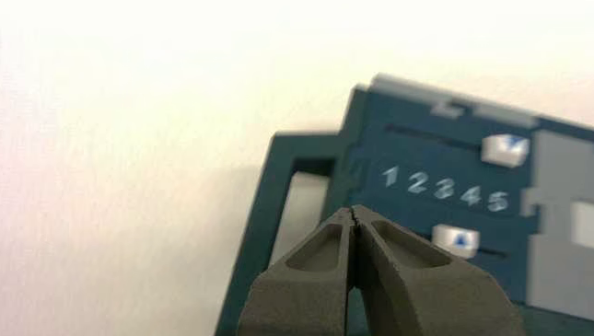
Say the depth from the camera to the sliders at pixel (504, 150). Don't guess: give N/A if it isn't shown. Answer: Approx. 20.2 cm.
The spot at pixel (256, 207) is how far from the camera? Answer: Approx. 20.7 cm.
